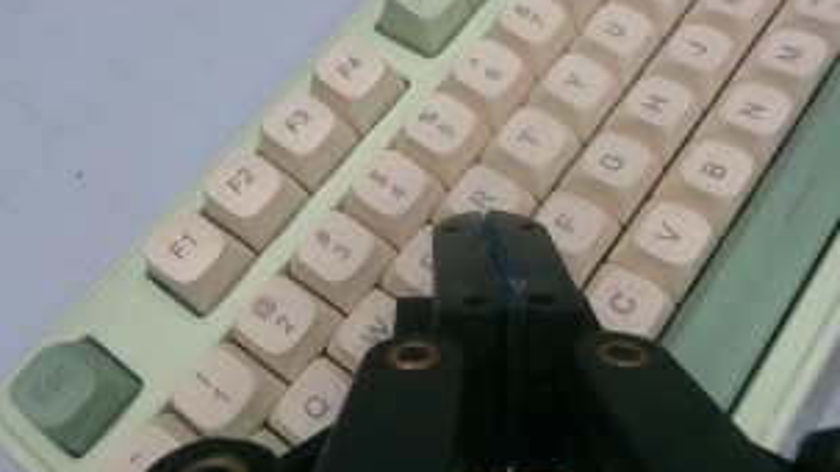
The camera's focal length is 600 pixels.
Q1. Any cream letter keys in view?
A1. Yes

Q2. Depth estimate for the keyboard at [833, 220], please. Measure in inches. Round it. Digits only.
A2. 5

